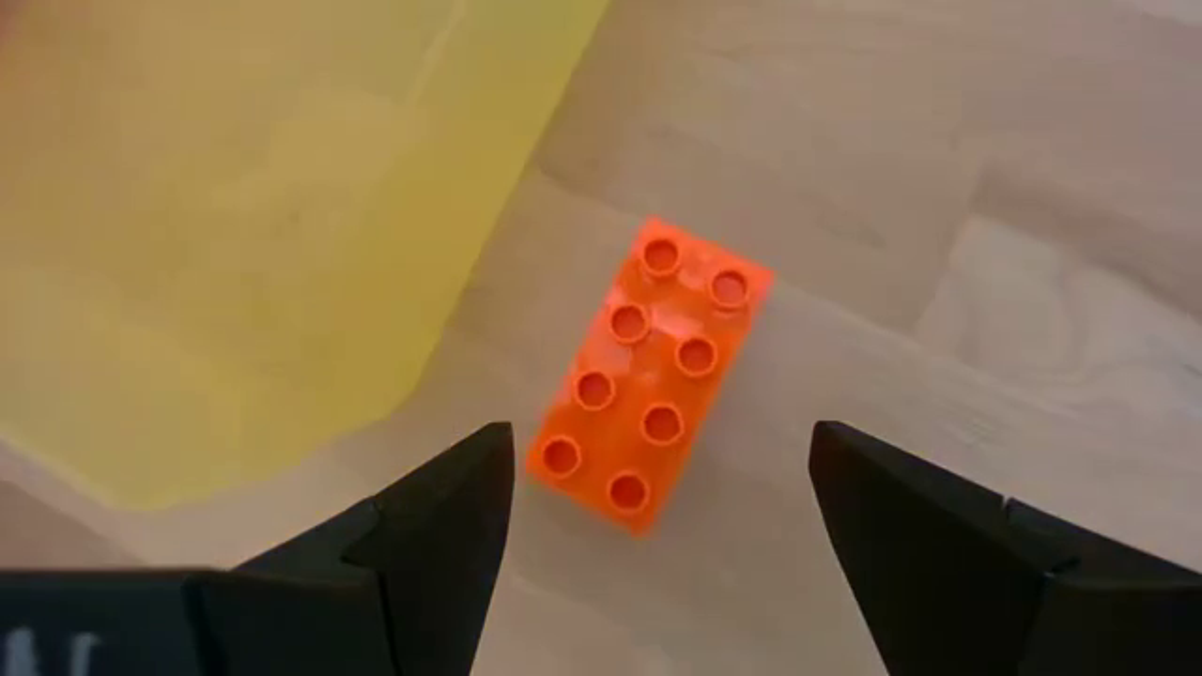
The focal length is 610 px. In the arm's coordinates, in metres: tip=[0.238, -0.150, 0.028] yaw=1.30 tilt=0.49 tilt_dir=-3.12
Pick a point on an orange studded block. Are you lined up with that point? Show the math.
Orange studded block: at (647, 372)
Going straight down, the gripper lands at: (666, 440)
Error right in the image: about -0.004 m
Error up in the image: about 0.014 m
Image right, in the arm's axes = (cos(yaw), sin(yaw)) = (cos(1.30), sin(1.30)) = (0.267, 0.964)
Image up, in the arm's axes = (-sin(yaw), cos(yaw)) = (-0.964, 0.267)
Move = error right * image right + error up * image up = -0.004 * (0.267, 0.964) + 0.014 * (-0.964, 0.267) = (-0.015, 0.000) m
Target = tip + move = (0.238, -0.150) + (-0.015, 0.000) = (0.223, -0.150) m
Distance to move = sqrt((-0.015)^2 + 0.000^2) = 0.015 m
Lined up (within 0.02 m)? 0.015 < 0.02, so yes
